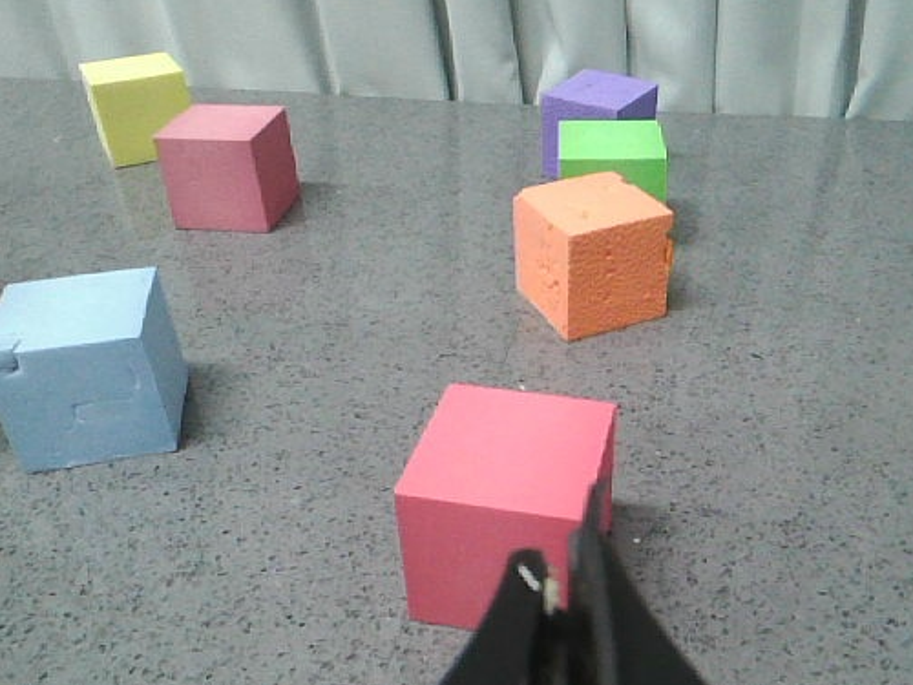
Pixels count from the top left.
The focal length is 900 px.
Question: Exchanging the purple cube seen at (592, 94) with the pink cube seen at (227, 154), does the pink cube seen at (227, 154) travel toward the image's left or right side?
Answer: Right

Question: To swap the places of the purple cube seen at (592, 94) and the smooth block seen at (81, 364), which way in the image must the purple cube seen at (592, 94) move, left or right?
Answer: Left

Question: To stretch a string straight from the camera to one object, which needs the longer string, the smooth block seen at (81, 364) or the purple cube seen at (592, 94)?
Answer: The purple cube

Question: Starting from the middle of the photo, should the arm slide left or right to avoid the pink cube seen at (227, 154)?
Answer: Right

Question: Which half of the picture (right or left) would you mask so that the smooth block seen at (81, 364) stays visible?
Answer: Right

